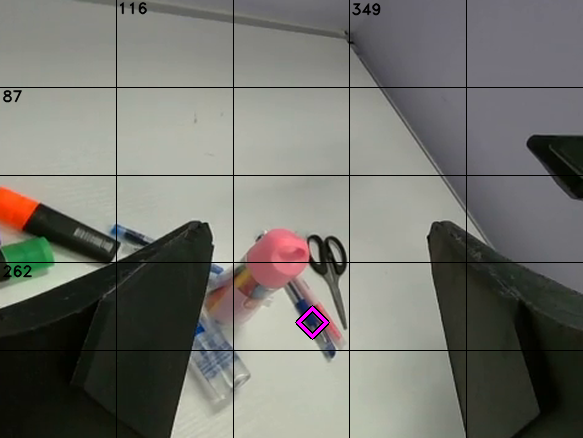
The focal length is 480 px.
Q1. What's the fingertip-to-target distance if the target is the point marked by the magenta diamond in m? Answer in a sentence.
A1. The point marked by the magenta diamond is located 0.380 m from the end effector's fingertips.

